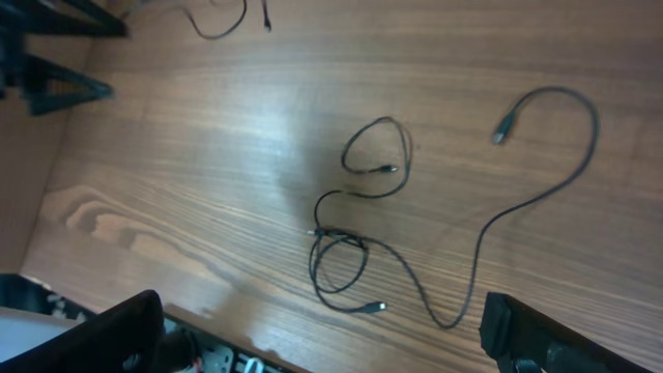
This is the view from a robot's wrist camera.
Would you say point 623,319 lies more than 0.2 m from where the camera is?

yep

Point 153,271 further away than point 83,217?

nope

Check whether the distance from the camera to point 509,196 exceeds 0.2 m.

yep

